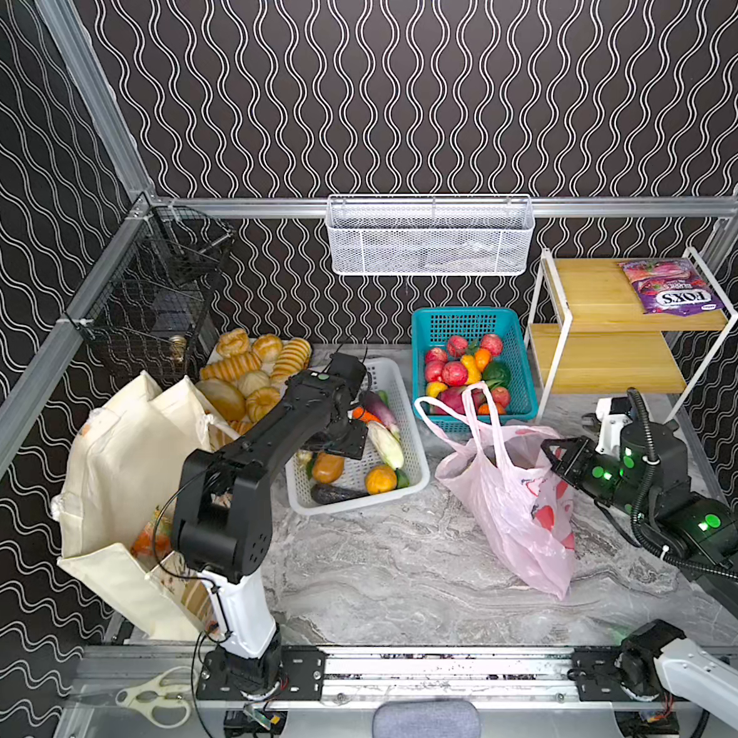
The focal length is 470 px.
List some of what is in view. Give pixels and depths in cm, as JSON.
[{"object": "white wooden two-tier shelf", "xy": [598, 325], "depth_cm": 80.5}, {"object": "small white bun", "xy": [249, 382], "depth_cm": 109.1}, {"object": "purple Fox's candy bag", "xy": [675, 285], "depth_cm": 82.2}, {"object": "twisted bun", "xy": [232, 342], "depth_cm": 118.0}, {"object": "metal base rail", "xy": [528, 675], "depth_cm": 76.9}]
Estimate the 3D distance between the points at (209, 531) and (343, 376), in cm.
32.5
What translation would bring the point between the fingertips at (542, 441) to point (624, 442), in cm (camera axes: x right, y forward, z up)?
4.2, -19.3, 1.8
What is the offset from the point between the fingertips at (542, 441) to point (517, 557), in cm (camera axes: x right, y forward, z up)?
-3.1, 3.6, -19.5
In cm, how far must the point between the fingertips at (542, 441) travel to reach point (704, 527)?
26.8
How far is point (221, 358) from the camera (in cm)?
117.4
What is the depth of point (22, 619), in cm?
65.3
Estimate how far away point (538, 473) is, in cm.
70.0
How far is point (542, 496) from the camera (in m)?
0.780
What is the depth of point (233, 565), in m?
0.497
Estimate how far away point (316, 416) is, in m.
0.637
